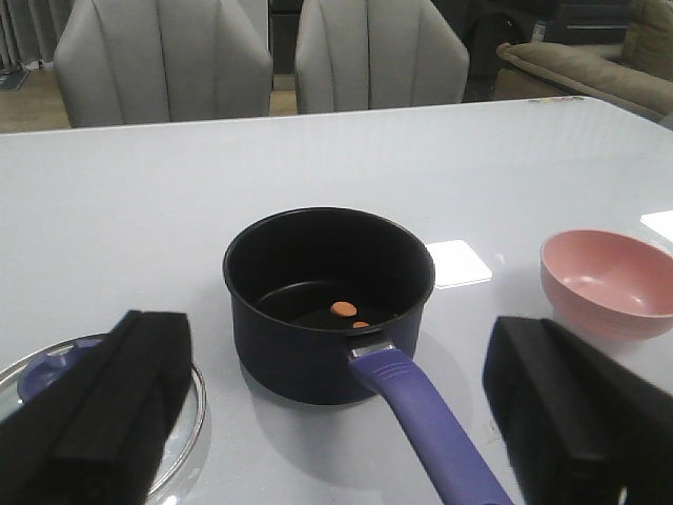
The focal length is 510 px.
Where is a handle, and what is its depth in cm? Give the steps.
Position in the image: (431, 431)
Opposite edges: (409, 441), (451, 411)
Span in pixels = sqrt((451 - 409)**2 + (441 - 411)**2) = 52 px
Physical span ~ 2.9 cm
Depth = focal length * physical span / span in pixels = 510 * 2.9 / 52 = 28.4 cm
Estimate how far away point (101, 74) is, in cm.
119.2
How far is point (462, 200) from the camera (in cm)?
70.2
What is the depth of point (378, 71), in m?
1.421
